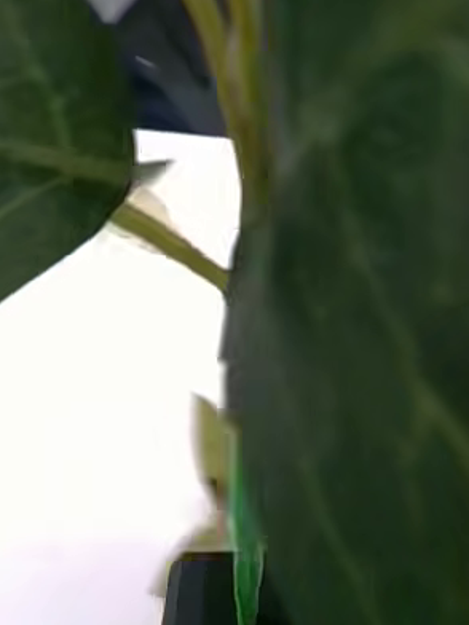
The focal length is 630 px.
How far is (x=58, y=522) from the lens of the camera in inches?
20.18

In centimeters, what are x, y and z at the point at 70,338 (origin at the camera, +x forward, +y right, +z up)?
(62.0, -16.0, -2.5)

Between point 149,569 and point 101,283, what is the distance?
294 mm

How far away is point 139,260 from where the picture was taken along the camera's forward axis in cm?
63.5

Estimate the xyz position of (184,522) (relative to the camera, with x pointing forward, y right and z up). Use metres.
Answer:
(0.460, -0.036, -0.148)

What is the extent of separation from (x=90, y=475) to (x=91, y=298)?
0.620ft

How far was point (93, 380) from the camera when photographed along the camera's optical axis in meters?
0.58

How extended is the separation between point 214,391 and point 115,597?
0.16 metres

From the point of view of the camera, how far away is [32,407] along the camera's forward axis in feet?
1.95

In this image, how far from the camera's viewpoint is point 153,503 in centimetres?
47.9

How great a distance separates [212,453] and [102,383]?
0.16m

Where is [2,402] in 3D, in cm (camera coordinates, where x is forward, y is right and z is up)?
(61.9, -22.6, -8.7)

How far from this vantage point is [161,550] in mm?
457

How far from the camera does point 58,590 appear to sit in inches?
18.89

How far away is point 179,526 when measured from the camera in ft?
1.51

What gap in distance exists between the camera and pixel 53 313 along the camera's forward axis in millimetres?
653
